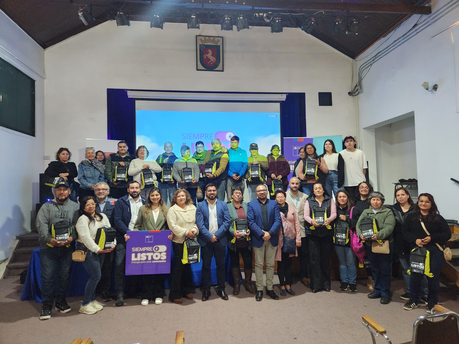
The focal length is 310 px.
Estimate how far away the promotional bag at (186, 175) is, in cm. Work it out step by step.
Edges: (187, 166), (187, 183)
Physical span ≈ 32.0 cm
Apparent span = 183 - 166 = 17 px
Depth = focal length · physical span / apparent span = 310 · 32.0 / 17 = 583.5 cm
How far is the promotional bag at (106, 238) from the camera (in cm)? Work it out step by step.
Edges: (104, 225), (104, 249)
Physical span ≈ 31.3 cm
Apparent span = 249 - 225 = 24 px
Depth = focal length · physical span / apparent span = 310 · 31.3 / 24 = 404.3 cm
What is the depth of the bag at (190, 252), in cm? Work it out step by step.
Edges: (190, 238), (190, 263)
Physical span ≈ 35.6 cm
Apparent span = 263 - 238 = 25 px
Depth = focal length · physical span / apparent span = 310 · 35.6 / 25 = 441.4 cm
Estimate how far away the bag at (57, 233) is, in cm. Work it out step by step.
Edges: (64, 218), (49, 246)
Physical span ≈ 40.6 cm
Apparent span = √((64 - 49)² + (246 - 218)²) = 32 px
Depth = focal length · physical span / apparent span = 310 · 40.6 / 32 = 393.3 cm
